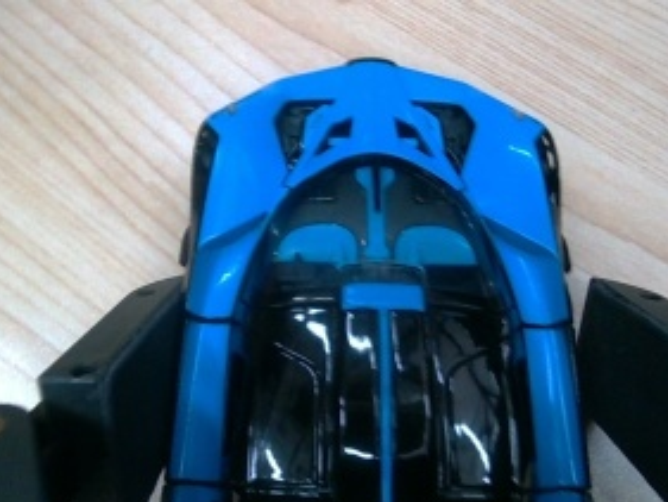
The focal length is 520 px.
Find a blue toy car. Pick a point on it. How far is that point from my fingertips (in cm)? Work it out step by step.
Where the fingertips would meet: pixel (377, 315), depth ≈ 11.2 cm
Blue toy car: pixel (381, 446), depth ≈ 7.1 cm
Ahead = object depth - fingertip depth = 7.1 - 11.2 = -4.1 cm
Right of the fingertips ≈ -0.3 cm
Down from the fingertips ≈ 1.6 cm
Straight-line distance = √(ahead² + right² + down²) = √((-4.1)² + (-0.3)² + 1.6²) = 4.4 cm
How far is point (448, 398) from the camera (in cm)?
7.4
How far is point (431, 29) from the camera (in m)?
0.136
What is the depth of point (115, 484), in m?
0.063
